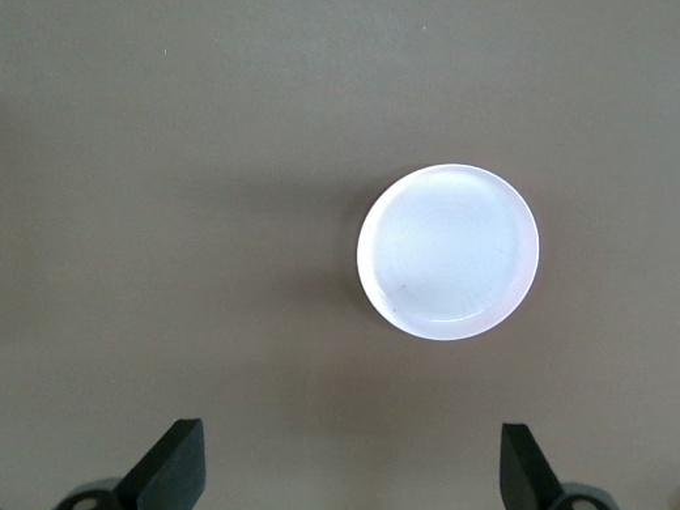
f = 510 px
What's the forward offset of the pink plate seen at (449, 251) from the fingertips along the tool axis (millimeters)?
367 millimeters

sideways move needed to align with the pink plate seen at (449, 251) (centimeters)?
right: 8 centimeters

